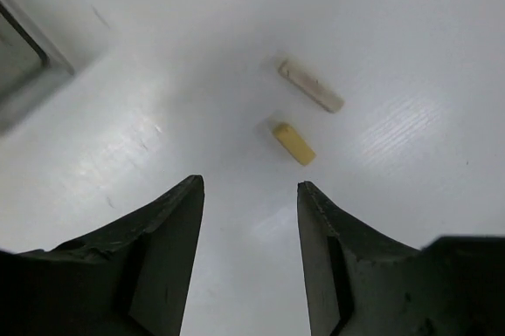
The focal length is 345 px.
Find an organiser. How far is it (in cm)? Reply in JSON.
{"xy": [18, 65], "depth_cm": 23.3}
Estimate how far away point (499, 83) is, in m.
0.30
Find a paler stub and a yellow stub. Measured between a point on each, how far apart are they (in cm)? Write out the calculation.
Paler stub: at (309, 83), depth ≈ 25.3 cm
Yellow stub: at (293, 144), depth ≈ 25.6 cm
Difference across the image ≈ 4.6 cm
Depth difference = 25.6 - 25.3 = 0.3 cm
Distance = √(difference across the image² + depth difference²) = √(4.6² + 0.3²) = 4.6 cm
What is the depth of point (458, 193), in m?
0.31
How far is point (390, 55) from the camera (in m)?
0.28
